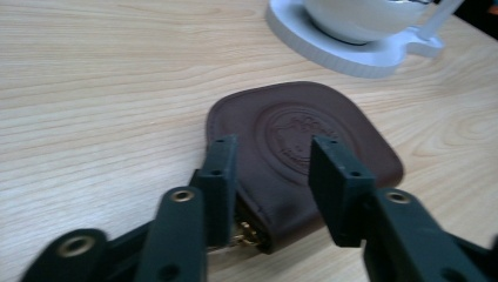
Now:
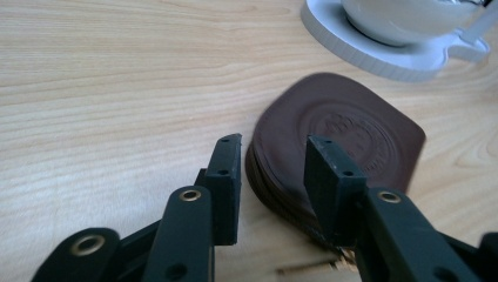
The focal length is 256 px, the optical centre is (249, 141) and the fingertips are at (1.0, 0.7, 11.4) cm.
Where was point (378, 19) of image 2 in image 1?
[338, 19]
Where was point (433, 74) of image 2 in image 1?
[393, 70]
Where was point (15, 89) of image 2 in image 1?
out of view
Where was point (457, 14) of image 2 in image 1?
[408, 13]
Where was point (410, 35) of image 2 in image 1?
[369, 34]
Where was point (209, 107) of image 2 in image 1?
[172, 111]
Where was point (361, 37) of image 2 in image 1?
[323, 36]
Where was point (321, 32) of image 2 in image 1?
[284, 32]
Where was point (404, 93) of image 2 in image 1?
[365, 89]
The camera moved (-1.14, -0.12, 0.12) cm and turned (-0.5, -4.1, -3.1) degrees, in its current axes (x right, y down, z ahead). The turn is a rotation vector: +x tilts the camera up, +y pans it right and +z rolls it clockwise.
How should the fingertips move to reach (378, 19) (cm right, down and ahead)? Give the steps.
In image 1: (338, 19)
Lens distortion: small, but the point shifts too little to triangulate reliably
Depth by eye ≈ 23.6 cm
Right of the camera ≈ 12.1 cm
Down from the camera ≈ -11.4 cm
From the fingertips = (right, down, depth) − fingertips = (12.1, -11.4, 23.6) − (1.0, 0.7, 11.4) = (11.1, -12.1, 12.2) cm
Is that point where the fingertips would close? no
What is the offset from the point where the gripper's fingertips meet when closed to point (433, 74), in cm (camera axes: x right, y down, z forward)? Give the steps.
In image 1: (393, 70)
Lens distortion: small, but the point shifts too little to triangulate reliably
Depth by eye ≈ 26.3 cm
Right of the camera ≈ 19.2 cm
Down from the camera ≈ -6.9 cm
From the fingertips = (right, down, depth) − fingertips = (19.2, -6.9, 26.3) − (1.0, 0.7, 11.4) = (18.2, -7.6, 14.9) cm
Is that point where the fingertips would close? no
